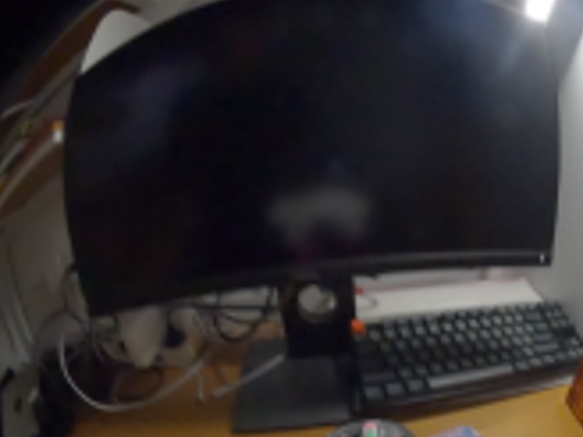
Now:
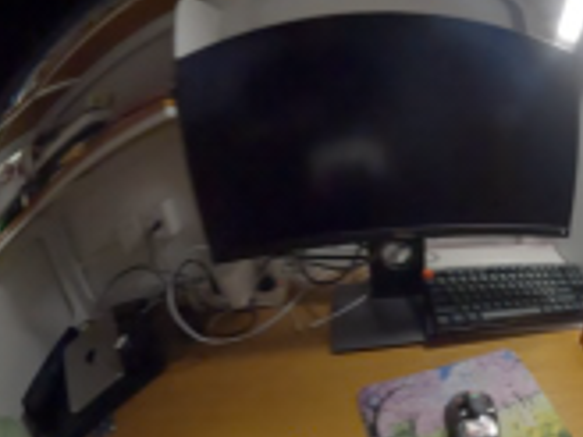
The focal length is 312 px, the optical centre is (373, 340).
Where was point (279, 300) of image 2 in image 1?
[186, 358]
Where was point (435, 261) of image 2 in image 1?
[371, 308]
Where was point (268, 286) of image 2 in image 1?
[175, 340]
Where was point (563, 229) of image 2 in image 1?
[543, 254]
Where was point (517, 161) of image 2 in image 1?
[472, 156]
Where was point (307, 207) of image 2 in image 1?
[173, 242]
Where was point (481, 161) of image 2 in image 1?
[417, 157]
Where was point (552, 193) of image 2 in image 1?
[527, 203]
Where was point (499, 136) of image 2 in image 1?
[444, 120]
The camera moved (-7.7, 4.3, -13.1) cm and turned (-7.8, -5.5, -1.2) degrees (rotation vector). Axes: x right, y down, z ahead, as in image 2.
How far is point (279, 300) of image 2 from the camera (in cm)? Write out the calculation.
Same point in image 1: (186, 358)
Lens distortion: too large to triangulate
Depth by eye ≈ 62.1 cm
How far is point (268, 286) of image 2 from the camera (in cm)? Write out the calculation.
Same point in image 1: (175, 340)
Lens distortion: too large to triangulate
Depth by eye ≈ 61.4 cm
